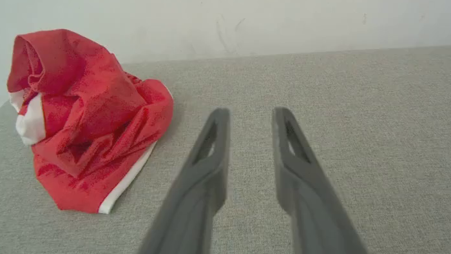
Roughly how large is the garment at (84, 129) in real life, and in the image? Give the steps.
Real size ~ 14.2 cm
Edge pixels: (7, 82), (144, 166)
Size in pixels = sqrt((144 - 7)**2 + (166 - 82)**2) = 161 px
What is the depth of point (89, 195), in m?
0.248
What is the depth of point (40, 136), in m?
0.254
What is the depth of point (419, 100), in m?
0.336
